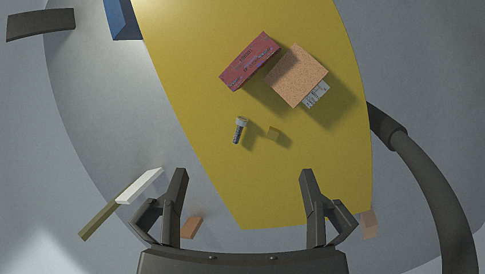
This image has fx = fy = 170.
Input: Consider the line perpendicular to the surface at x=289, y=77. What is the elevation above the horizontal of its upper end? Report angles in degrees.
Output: 76
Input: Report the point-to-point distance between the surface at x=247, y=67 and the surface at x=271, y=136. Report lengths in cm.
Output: 21.0
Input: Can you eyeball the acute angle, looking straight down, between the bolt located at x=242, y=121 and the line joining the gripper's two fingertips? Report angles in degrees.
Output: 73
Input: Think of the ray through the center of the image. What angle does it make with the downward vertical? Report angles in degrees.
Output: 29
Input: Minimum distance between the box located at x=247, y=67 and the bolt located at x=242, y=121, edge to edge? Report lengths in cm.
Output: 8.2
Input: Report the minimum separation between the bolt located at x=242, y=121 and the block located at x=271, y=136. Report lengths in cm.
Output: 6.3
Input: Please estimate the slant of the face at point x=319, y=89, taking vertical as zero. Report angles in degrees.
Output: 90
